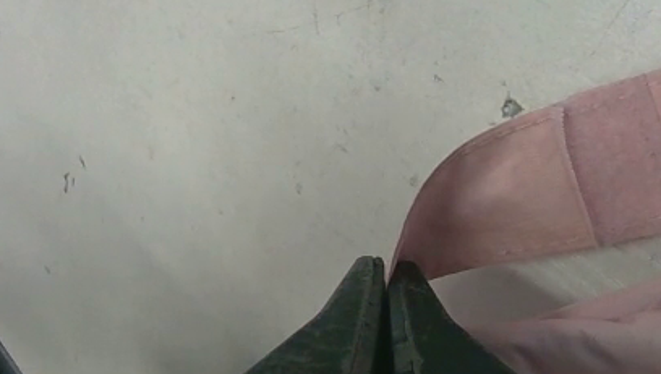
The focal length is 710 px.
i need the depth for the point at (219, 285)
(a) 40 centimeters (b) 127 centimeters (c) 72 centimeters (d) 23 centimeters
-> d
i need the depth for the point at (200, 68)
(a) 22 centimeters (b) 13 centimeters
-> a
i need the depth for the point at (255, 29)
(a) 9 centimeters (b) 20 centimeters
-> b
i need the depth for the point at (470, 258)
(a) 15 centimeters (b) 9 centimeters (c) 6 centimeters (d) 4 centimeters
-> a
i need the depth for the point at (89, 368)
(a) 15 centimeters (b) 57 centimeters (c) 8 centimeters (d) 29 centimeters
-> d
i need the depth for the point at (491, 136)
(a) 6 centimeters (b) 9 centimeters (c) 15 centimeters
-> c
